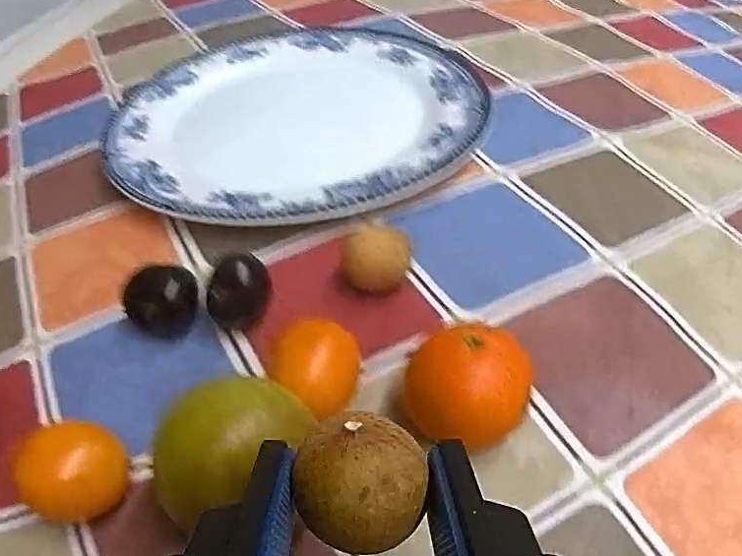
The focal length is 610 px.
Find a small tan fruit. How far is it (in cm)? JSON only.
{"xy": [377, 258], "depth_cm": 22.3}
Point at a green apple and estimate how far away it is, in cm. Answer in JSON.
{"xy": [229, 450], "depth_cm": 14.3}
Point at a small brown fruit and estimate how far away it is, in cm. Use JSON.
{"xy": [359, 481], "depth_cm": 10.5}
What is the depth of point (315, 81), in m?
0.36
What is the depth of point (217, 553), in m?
0.08
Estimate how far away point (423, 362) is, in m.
0.18
